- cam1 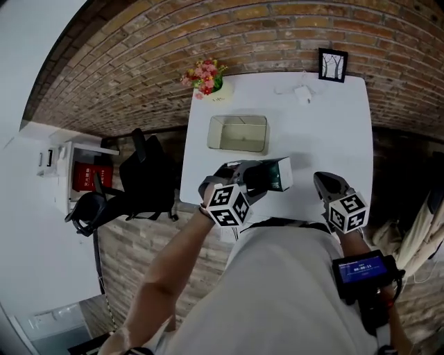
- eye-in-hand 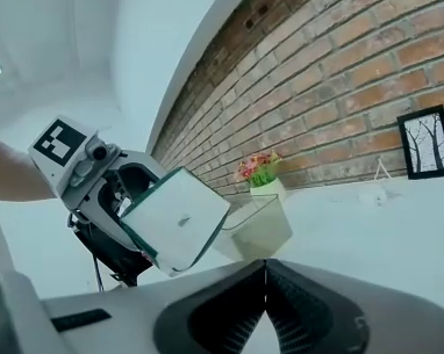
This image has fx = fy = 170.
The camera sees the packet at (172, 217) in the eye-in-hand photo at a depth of 0.161 meters.
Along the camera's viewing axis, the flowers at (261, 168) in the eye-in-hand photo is 0.575 meters out.
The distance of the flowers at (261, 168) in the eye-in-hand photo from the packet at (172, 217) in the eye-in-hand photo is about 0.454 meters.
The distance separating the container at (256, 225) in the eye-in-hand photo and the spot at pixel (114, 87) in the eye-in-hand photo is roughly 3.257 meters.
